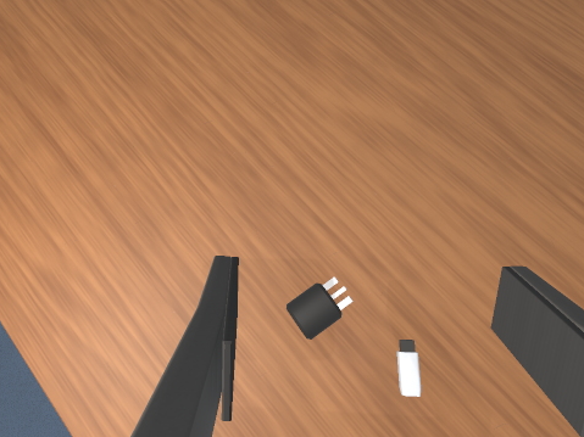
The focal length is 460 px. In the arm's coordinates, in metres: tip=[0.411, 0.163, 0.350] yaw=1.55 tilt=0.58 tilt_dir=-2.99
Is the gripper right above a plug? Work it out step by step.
Plug: pixel (317, 308)
Spot straight below the gripper: (322, 305)
Gap right in the picture ~ -0.004 m
Gap up in the picture ~ -0.003 m
Picture right, in the arm's axes = (cos(yaw), sin(yaw)) = (cos(1.55), sin(1.55)) = (0.021, 1.000)
Picture up, in the arm's axes = (-sin(yaw), cos(yaw)) = (-1.000, 0.021)
Move = gap right * picture right + gap up * picture up = -0.004 * (0.021, 1.000) + (-0.003) * (-1.000, 0.021) = (0.003, -0.004) m
Target = tip + move = (0.411, 0.163) + (0.003, -0.004) = (0.414, 0.159) m
Length of the move = sqrt(0.003**2 + (-0.004)**2) = 0.005 m
Lined up (within 0.02 m)? 0.005 < 0.02, so yes
